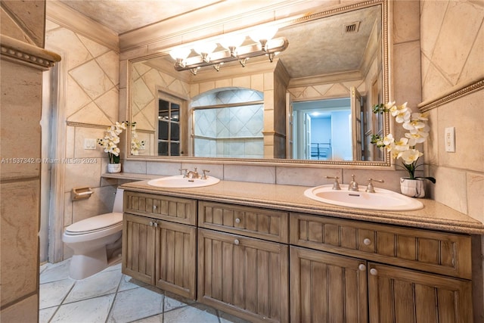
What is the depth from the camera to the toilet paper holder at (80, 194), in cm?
221.9
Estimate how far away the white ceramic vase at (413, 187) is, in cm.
129.4
